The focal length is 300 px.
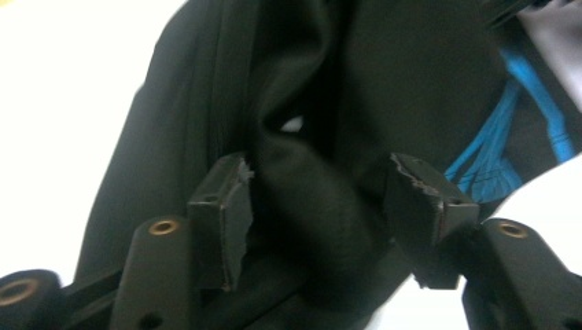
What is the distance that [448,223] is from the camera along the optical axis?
0.064 m

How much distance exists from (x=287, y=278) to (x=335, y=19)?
0.094 metres

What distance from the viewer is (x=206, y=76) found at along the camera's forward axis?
10.7cm

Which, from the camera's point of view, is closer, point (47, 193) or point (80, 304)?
point (80, 304)

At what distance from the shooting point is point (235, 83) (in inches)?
4.06

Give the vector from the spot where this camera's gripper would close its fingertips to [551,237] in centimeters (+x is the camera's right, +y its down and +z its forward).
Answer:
(11.5, 2.7, 2.8)

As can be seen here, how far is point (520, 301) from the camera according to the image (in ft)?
0.150

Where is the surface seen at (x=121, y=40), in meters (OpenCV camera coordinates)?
(-0.119, -0.087, 0.207)

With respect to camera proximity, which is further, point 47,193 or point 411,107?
point 47,193

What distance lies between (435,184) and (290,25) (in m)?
0.070

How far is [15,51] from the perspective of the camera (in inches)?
7.80

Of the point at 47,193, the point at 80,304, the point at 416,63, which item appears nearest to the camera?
the point at 80,304

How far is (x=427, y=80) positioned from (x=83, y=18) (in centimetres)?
24.7

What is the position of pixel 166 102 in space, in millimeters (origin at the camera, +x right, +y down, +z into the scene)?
(-46, -23, 110)

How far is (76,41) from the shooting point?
0.674 feet

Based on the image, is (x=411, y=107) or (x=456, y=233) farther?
(x=411, y=107)

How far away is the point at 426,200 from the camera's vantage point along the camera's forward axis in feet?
0.225

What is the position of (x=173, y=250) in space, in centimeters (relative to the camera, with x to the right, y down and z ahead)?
(-2.3, 1.6, 5.7)

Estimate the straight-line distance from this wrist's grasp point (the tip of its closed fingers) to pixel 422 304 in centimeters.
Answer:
6.9

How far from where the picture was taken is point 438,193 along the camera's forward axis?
68 millimetres

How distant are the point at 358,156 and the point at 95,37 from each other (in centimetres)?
21.3

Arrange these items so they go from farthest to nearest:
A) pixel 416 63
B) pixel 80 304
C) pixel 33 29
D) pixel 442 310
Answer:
pixel 33 29, pixel 442 310, pixel 416 63, pixel 80 304

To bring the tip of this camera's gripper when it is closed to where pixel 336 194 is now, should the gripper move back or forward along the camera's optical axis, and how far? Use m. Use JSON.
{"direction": "back", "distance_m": 0.024}

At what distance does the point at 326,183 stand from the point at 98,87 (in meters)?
0.169

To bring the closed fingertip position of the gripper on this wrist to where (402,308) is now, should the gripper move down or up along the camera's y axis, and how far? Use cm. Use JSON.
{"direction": "down", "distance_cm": 5.2}

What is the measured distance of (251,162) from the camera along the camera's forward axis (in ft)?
0.308
